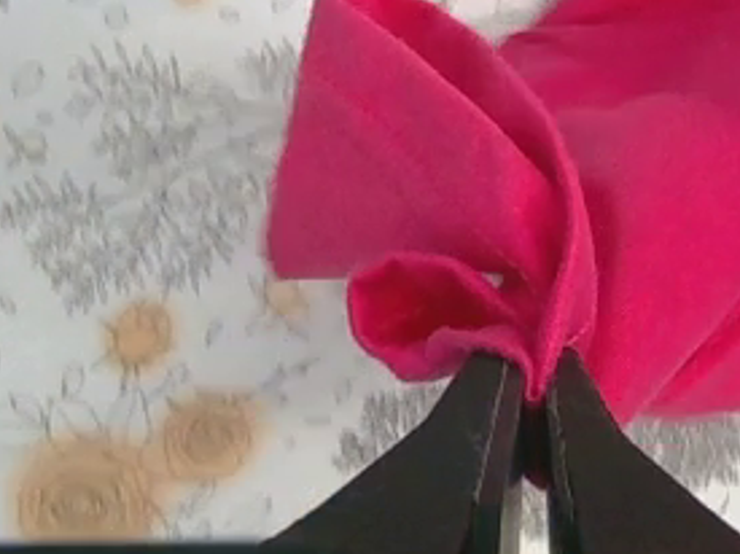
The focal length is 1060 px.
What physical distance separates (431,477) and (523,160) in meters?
0.071

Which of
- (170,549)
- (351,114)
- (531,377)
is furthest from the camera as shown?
(351,114)

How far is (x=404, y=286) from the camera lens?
15.1 cm

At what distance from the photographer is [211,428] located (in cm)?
34.7

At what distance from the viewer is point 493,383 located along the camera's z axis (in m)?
0.123

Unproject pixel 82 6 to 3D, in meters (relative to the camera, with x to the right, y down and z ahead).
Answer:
(-0.085, -0.081, 0.328)

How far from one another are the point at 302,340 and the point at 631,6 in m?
0.149

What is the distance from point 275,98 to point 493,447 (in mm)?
247

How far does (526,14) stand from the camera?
1.102 feet

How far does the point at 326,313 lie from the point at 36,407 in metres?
0.092

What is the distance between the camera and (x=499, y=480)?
9.7 centimetres

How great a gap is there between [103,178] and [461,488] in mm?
263

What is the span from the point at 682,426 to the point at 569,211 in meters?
0.230

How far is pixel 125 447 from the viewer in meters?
0.346

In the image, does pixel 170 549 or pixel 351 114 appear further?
pixel 351 114

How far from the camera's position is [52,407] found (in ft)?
1.127

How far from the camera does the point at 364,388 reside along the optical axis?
34.9 centimetres

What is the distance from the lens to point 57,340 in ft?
1.118

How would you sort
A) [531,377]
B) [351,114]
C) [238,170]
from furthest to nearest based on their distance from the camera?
[238,170], [351,114], [531,377]

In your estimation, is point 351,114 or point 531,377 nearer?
point 531,377

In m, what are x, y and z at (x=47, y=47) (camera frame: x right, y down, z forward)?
(-0.095, -0.069, 0.329)

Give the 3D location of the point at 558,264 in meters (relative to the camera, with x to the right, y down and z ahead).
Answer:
(0.027, -0.002, 0.147)
